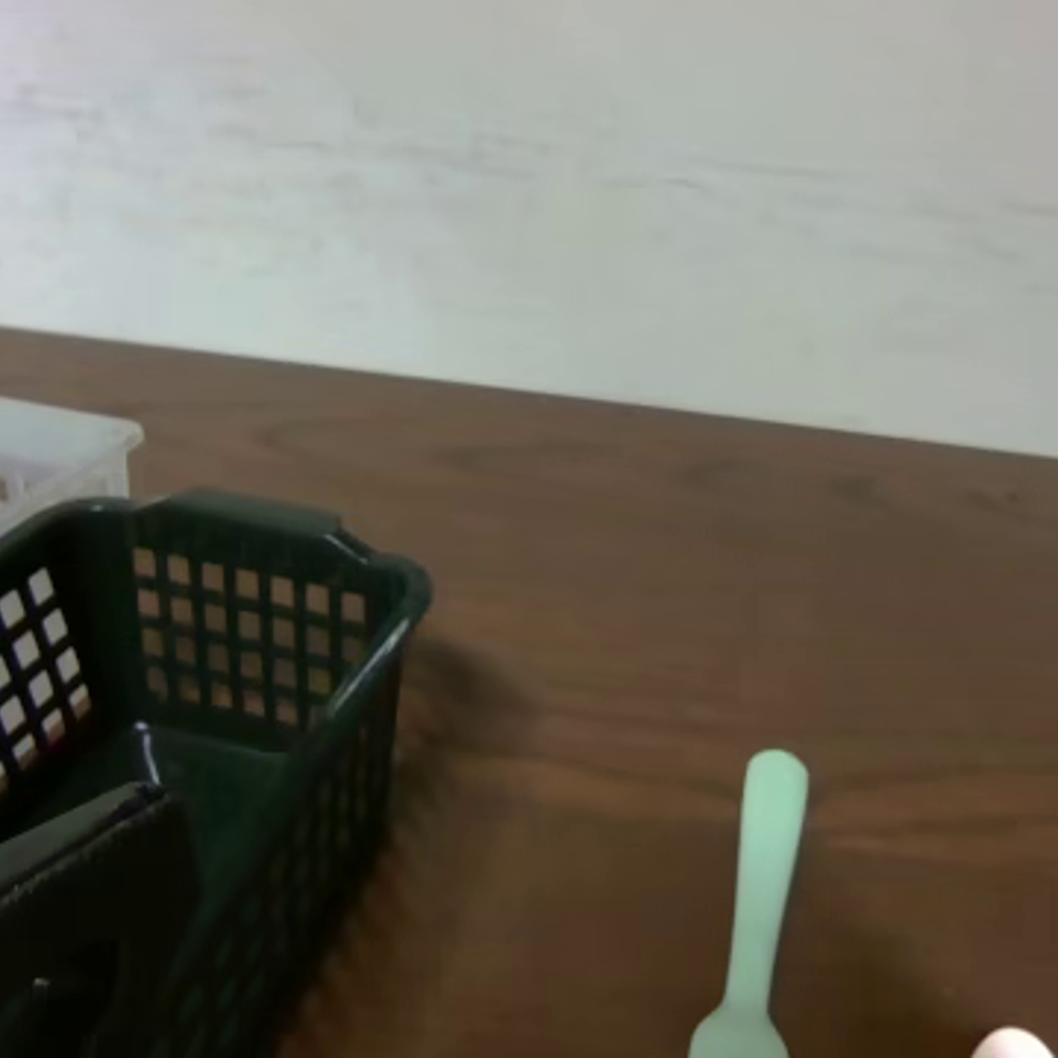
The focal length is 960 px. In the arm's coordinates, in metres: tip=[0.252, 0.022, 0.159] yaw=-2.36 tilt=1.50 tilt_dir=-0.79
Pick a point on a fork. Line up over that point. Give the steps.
Fork: pixel (762, 865)
Spot straight below the gripper: below the picture
Gap right in the picture: about 0.049 m
Gap up in the picture: about 0.153 m
Picture right, in the arm's axes = (cos(yaw), sin(yaw)) = (cos(-2.36), sin(-2.36)) = (-0.710, -0.704)
Picture up, in the arm's axes = (-sin(yaw), cos(yaw)) = (0.704, -0.710)
Move = gap right * picture right + gap up * picture up = 0.049 * (-0.710, -0.704) + 0.153 * (0.704, -0.710) = (0.073, -0.143) m
Target = tip + move = (0.252, 0.022) + (0.073, -0.143) = (0.325, -0.121) m
Distance to move = sqrt(0.073^2 + (-0.143)^2) = 0.161 m
Lined up before moving (within 0.02 m)? 0.161 >= 0.02, so no
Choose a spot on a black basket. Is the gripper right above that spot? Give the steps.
Black basket: pixel (260, 636)
Spot straight below the gripper: below the picture
Gap right in the picture: about -0.125 m
Gap up in the picture: about 0.201 m
Picture right, in the arm's axes = (cos(yaw), sin(yaw)) = (cos(-2.36), sin(-2.36)) = (-0.710, -0.704)
Picture up, in the arm's axes = (-sin(yaw), cos(yaw)) = (0.704, -0.710)
Move = gap right * picture right + gap up * picture up = -0.125 * (-0.710, -0.704) + 0.201 * (0.704, -0.710) = (0.230, -0.055) m
Target = tip + move = (0.252, 0.022) + (0.230, -0.055) = (0.482, -0.033) m
Distance to move = sqrt(0.230^2 + (-0.055)^2) = 0.236 m
Lined up (within 0.02 m)? 0.236 >= 0.02, so no
